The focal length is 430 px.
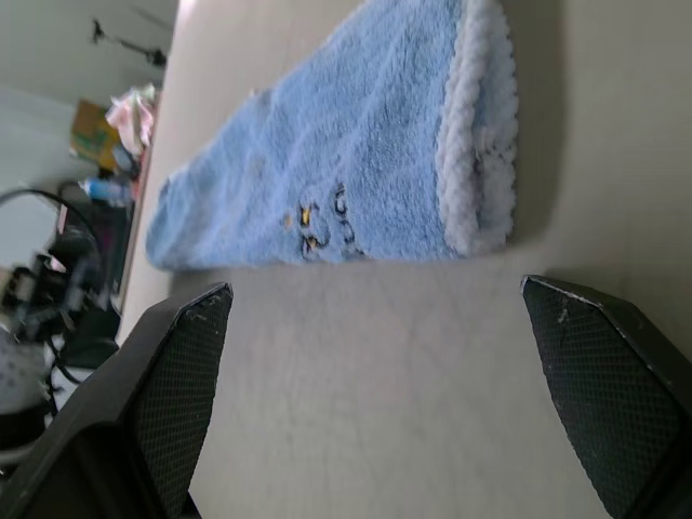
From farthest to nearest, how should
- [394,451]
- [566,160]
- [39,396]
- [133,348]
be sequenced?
1. [39,396]
2. [394,451]
3. [566,160]
4. [133,348]

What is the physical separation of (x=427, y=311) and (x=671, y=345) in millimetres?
70

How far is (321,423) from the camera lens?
6.85 inches

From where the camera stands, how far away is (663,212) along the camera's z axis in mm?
83

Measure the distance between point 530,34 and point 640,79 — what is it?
33mm

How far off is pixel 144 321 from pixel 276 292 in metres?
0.149

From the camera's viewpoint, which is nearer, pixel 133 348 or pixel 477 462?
pixel 133 348

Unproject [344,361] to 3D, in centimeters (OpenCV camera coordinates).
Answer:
(0.2, 4.0, 16.5)

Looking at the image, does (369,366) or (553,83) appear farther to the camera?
(369,366)

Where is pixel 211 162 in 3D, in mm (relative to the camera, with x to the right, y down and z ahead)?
(-88, -66, 291)

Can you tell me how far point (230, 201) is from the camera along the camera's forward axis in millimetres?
259

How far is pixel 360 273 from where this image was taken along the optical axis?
16.1cm

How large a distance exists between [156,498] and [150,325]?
2.6cm

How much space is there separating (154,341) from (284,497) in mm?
156

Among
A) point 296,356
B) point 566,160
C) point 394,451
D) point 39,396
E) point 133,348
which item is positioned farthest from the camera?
point 39,396

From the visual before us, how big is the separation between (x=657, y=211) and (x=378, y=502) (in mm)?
117

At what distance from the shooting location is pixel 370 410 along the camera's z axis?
0.149 metres

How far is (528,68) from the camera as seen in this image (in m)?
0.110

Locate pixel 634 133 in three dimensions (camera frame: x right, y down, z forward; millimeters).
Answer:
(61, -26, 88)

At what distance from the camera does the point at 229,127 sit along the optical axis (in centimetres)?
26.8

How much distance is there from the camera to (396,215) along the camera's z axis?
0.394 ft

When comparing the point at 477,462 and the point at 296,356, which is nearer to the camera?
the point at 477,462

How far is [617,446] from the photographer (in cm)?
6.7
